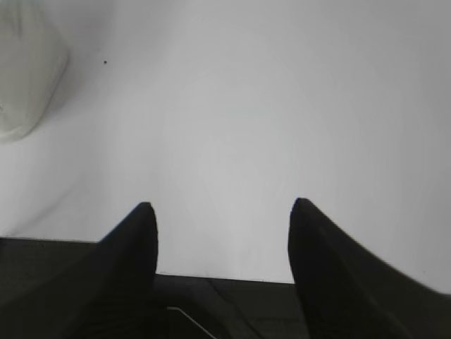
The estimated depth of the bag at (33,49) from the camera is 31.4 centimetres.
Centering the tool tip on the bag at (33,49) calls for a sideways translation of 16.7 centimetres left.
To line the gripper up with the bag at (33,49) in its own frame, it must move 3.1 centimetres up.
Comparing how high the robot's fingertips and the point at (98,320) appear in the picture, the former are higher.
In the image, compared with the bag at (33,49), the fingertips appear lower.
